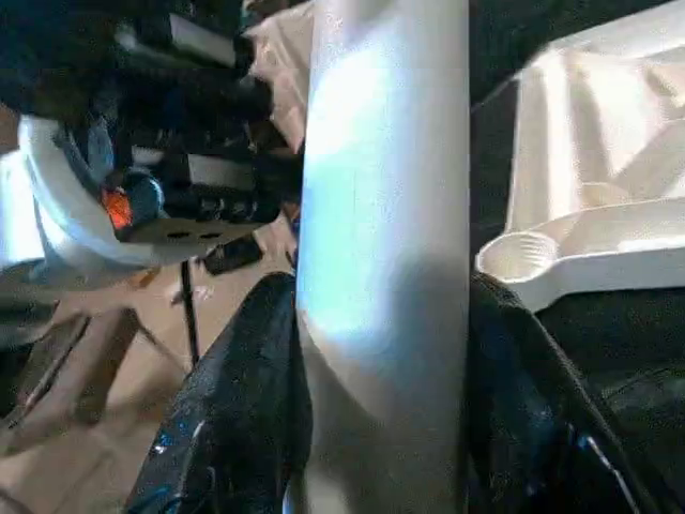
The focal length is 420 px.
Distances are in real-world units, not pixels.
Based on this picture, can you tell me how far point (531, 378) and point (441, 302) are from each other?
2.0 cm

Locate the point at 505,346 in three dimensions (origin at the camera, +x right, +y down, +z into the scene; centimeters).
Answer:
(2.9, 1.5, 7.5)

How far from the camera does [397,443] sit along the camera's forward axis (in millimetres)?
78

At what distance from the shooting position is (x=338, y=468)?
80 millimetres

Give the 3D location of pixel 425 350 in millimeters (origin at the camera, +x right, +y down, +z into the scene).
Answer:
(15, 16, 79)

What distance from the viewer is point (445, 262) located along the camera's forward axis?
0.082 meters

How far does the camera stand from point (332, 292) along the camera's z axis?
0.082 m

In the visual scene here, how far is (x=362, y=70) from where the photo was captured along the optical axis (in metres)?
0.085

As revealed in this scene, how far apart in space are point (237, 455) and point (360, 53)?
0.077 meters

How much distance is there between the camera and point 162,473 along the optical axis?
5.6 cm

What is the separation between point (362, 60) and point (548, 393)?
70 millimetres

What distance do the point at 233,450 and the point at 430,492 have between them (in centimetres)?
4.1

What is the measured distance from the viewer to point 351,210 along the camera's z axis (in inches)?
3.28

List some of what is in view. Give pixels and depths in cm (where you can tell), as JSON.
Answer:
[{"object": "empty socket", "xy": [521, 255]}, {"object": "leg", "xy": [385, 214], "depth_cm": 8.1}]

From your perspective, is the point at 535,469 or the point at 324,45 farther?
the point at 324,45

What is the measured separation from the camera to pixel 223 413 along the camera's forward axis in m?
0.061
